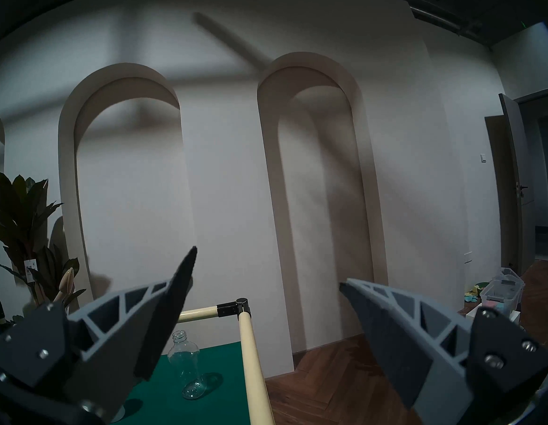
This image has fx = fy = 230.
If I'm looking through this camera, how far away is the spot at x=91, y=159?
A. 139cm B. 63cm C. 307cm

A

Depth check: is the spot at x=230, y=422 in front of the spot at x=466, y=141 from the camera's point of view?
A. Yes B. No

A

What depth would a depth sensor at the camera report for the spot at x=155, y=321?
A. 4cm B. 16cm C. 2cm D. 8cm

D

Which lies at a shorter distance from the camera: the spot at x=322, y=106 or the spot at x=430, y=13?
A. the spot at x=430, y=13 B. the spot at x=322, y=106

B

Give me the depth of the spot at x=238, y=152.
A. 201cm B. 143cm

B

